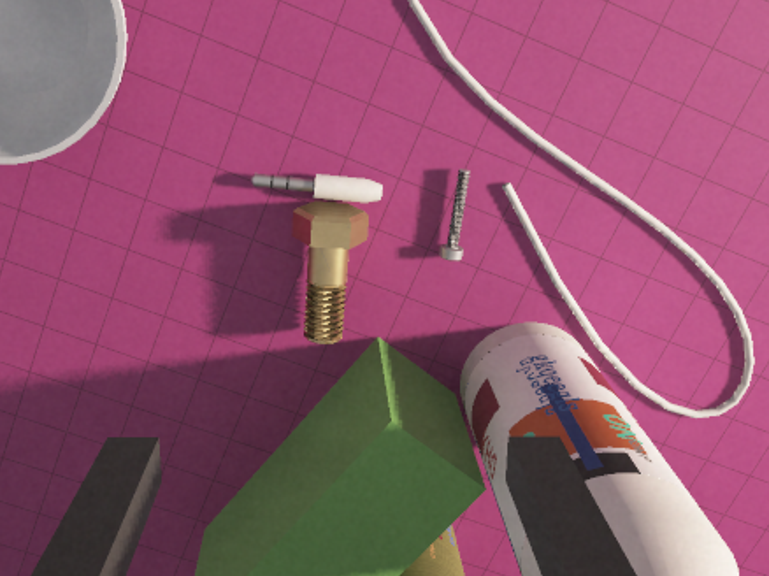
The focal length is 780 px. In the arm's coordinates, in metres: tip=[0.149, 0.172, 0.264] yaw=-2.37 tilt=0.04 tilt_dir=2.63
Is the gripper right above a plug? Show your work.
Plug: pixel (325, 187)
Spot straight below the gripper: (327, 184)
Gap right in the image ≈ -0.001 m
Gap up in the image ≈ -0.001 m
Image right, in the arm's axes = (cos(yaw), sin(yaw)) = (cos(-2.37), sin(-2.37)) = (-0.717, -0.697)
Image up, in the arm's axes = (-sin(yaw), cos(yaw)) = (0.697, -0.717)
Move = gap right * image right + gap up * image up = -0.001 * (-0.717, -0.697) + (-0.001) * (0.697, -0.717) = (0.000, 0.001) m
New position = tip + move = (0.149, 0.172) + (0.000, 0.001) = (0.149, 0.173) m
Distance to move = sqrt(0.000^2 + 0.001^2) = 0.001 m
Lined up (within 0.02 m)? 0.001 < 0.02, so yes
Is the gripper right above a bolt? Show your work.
Bolt: pixel (327, 262)
Spot straight below the gripper: (327, 184)
Gap right in the image ≈ 0.000 m
Gap up in the image ≈ -0.035 m
Image right, in the arm's axes = (cos(yaw), sin(yaw)) = (cos(-2.37), sin(-2.37)) = (-0.717, -0.697)
Image up, in the arm's axes = (-sin(yaw), cos(yaw)) = (0.697, -0.717)
Move = gap right * image right + gap up * image up = 0.000 * (-0.717, -0.697) + (-0.035) * (0.697, -0.717) = (-0.024, 0.025) m
New position = tip + move = (0.149, 0.172) + (-0.024, 0.025) = (0.125, 0.197) m
Distance to move = sqrt((-0.024)^2 + 0.025^2) = 0.035 m
Lined up (within 0.02 m)? 0.035 >= 0.02, so no
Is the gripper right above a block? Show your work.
Block: pixel (332, 517)
Spot straight below the gripper: (327, 184)
Gap right in the image ≈ 0.002 m
Gap up in the image ≈ -0.132 m
Image right, in the arm's axes = (cos(yaw), sin(yaw)) = (cos(-2.37), sin(-2.37)) = (-0.717, -0.697)
Image up, in the arm's axes = (-sin(yaw), cos(yaw)) = (0.697, -0.717)
Move = gap right * image right + gap up * image up = 0.002 * (-0.717, -0.697) + (-0.132) * (0.697, -0.717) = (-0.093, 0.093) m
New position = tip + move = (0.149, 0.172) + (-0.093, 0.093) = (0.056, 0.265) m
Distance to move = sqrt((-0.093)^2 + 0.093^2) = 0.132 m
Lined up (within 0.02 m)? 0.132 >= 0.02, so no
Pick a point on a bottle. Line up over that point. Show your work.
Bottle: pixel (620, 476)
Spot straight below the gripper: (327, 184)
Gap right in the image ≈ 0.103 m
Gap up in the image ≈ -0.076 m
Image right, in the arm's axes = (cos(yaw), sin(yaw)) = (cos(-2.37), sin(-2.37)) = (-0.717, -0.697)
Image up, in the arm's axes = (-sin(yaw), cos(yaw)) = (0.697, -0.717)
Move = gap right * image right + gap up * image up = 0.103 * (-0.717, -0.697) + (-0.076) * (0.697, -0.717) = (-0.127, -0.017) m
New position = tip + move = (0.149, 0.172) + (-0.127, -0.017) = (0.022, 0.155) m
Distance to move = sqrt((-0.127)^2 + (-0.017)^2) = 0.128 m
Lined up before the move (within 0.02 m)? 0.128 >= 0.02, so no
